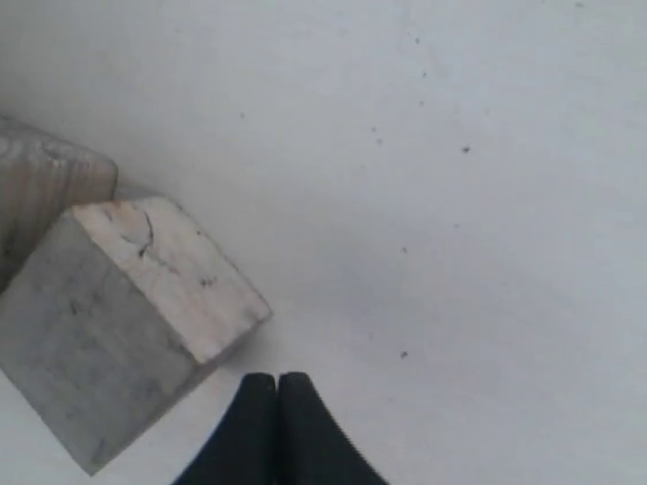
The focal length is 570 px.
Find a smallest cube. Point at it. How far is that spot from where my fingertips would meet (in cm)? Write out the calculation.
Where the fingertips would meet: at (271, 408), depth ≈ 12.0 cm
Smallest cube: at (127, 307), depth ≈ 10.7 cm
Ahead = object depth − fingertip depth = 10.7 − 12.0 = -1.3 cm
Right of the fingertips ≈ -2.7 cm
Down from the fingertips ≈ -2.2 cm
Straight-line distance = √(ahead² + right² + down²) = √((-1.3)² + (-2.7)² + (-2.2)²) = 3.7 cm
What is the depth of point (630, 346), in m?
0.112
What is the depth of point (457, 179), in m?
0.119
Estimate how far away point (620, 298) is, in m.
0.111
